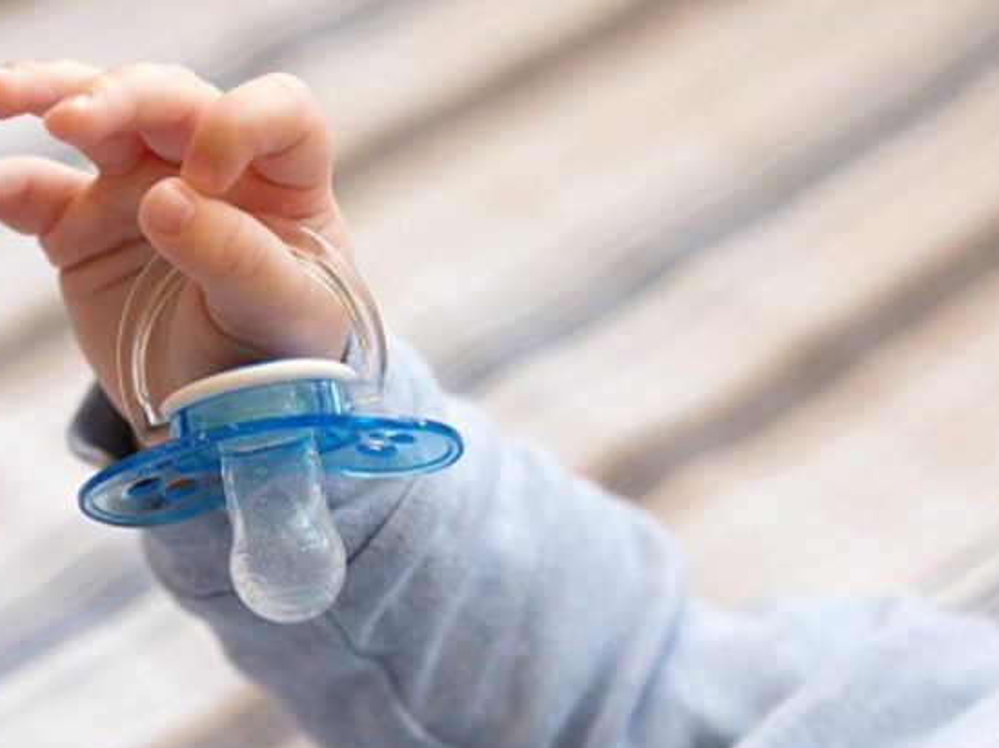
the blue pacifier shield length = 4.2 cm
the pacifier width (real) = 3.9 cm
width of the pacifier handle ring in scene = 3.1 cm
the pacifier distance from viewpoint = 29.2 cm
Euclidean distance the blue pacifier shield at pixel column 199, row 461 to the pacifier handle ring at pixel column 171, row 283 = 4.2 cm
